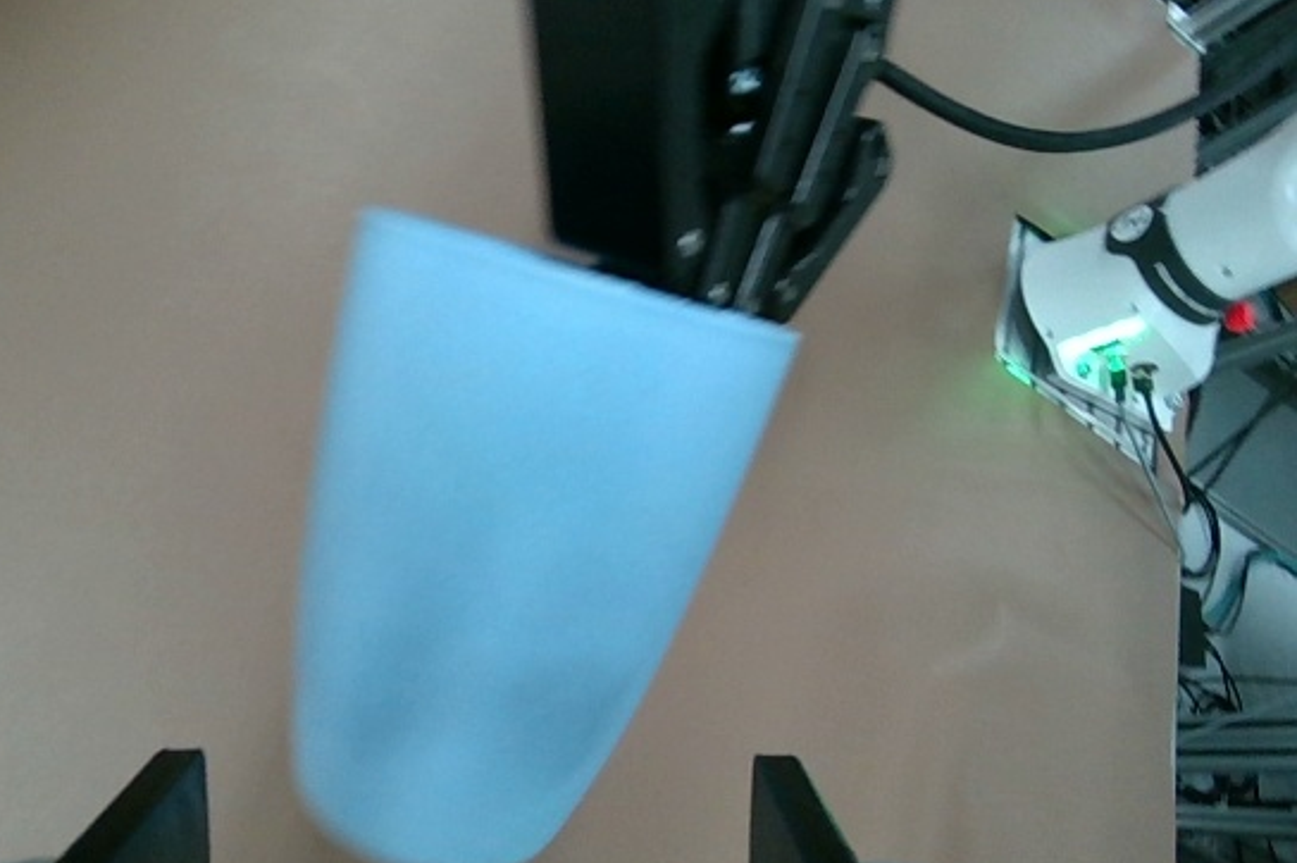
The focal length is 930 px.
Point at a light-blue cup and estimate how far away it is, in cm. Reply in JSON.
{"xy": [542, 423], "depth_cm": 20.2}
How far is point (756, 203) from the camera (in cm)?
25.5
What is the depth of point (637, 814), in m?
0.57
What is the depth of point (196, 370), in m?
0.55
